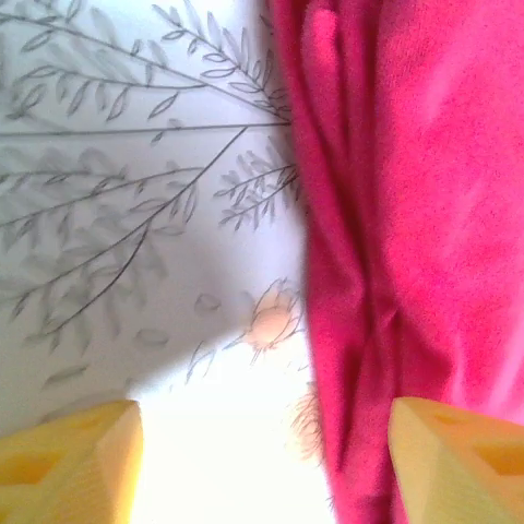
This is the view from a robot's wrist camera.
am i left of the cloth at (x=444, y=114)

Yep.

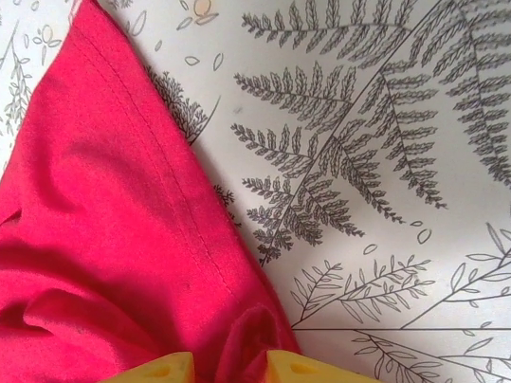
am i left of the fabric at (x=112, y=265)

Nope.

